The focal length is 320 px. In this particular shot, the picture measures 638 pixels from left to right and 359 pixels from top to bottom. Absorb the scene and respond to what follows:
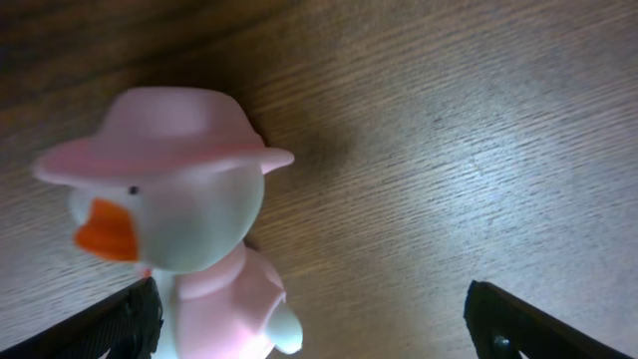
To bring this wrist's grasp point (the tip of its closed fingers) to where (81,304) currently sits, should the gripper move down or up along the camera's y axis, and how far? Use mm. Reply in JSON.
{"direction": "down", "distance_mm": 24}

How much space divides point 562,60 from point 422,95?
54mm

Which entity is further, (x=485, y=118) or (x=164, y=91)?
(x=485, y=118)

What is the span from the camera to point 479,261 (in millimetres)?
159

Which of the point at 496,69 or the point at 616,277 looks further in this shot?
the point at 616,277

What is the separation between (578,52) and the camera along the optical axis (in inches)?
4.70

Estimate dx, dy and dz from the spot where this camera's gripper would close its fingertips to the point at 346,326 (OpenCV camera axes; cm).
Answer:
(1.6, 4.3, 7.5)

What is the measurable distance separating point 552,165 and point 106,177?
166 millimetres

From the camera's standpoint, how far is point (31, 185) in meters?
0.124

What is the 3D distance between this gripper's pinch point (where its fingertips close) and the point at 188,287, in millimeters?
41

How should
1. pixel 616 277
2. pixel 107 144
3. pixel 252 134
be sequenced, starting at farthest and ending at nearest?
pixel 616 277 > pixel 252 134 > pixel 107 144

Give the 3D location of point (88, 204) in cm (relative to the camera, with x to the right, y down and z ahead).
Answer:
(-6.2, 0.7, 8.8)

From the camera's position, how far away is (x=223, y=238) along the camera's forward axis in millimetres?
94

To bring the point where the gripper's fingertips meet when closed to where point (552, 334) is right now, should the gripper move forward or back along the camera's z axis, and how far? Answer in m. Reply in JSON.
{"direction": "back", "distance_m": 0.031}

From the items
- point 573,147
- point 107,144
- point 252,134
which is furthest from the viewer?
point 573,147

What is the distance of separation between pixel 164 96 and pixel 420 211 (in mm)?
110

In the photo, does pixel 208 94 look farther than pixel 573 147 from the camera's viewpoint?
No

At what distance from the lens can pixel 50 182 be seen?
0.125 meters

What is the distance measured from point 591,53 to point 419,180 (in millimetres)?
78

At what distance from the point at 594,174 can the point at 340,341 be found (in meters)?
0.147

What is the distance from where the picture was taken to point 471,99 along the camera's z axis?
0.407 ft

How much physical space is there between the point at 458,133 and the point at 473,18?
0.136 ft

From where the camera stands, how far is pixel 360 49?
113 mm

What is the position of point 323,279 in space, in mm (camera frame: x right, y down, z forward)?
(4, 49, 155)

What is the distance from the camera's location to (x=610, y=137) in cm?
13.5

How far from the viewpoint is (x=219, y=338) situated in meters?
0.104

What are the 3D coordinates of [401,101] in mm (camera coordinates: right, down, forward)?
(32, -29, 122)
